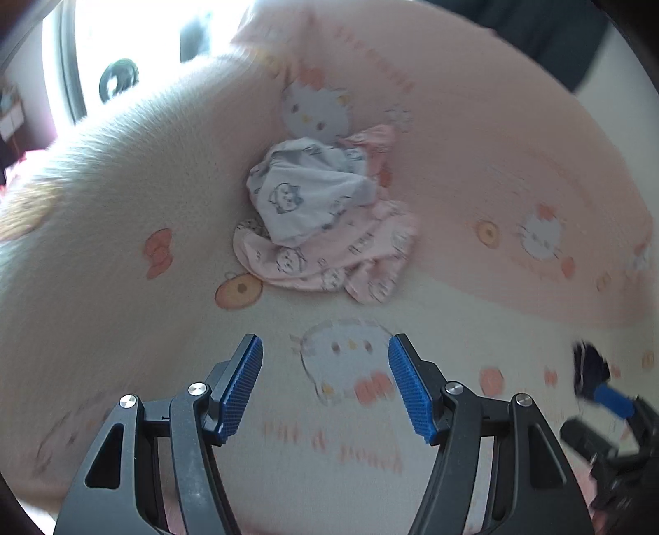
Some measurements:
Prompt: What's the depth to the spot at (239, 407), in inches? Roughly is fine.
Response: 3 inches

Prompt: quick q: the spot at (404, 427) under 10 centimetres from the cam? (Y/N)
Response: N

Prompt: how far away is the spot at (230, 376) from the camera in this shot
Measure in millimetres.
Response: 81 millimetres

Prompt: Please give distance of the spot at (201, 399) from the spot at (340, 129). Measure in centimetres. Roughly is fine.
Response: 41 centimetres

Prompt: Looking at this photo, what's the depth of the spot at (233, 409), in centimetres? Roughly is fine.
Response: 7 centimetres

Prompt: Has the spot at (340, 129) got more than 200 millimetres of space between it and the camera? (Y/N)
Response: Y

